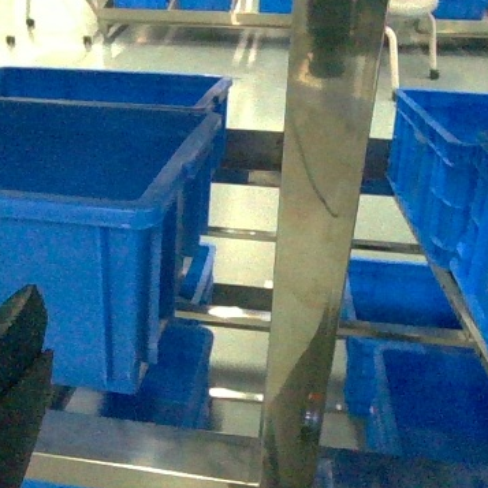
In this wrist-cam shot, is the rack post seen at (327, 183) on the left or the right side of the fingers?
Right.
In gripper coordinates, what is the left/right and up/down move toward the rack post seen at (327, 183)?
Right 3.9 cm, down 6.4 cm.
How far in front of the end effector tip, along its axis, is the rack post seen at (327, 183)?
About 15.0 cm.
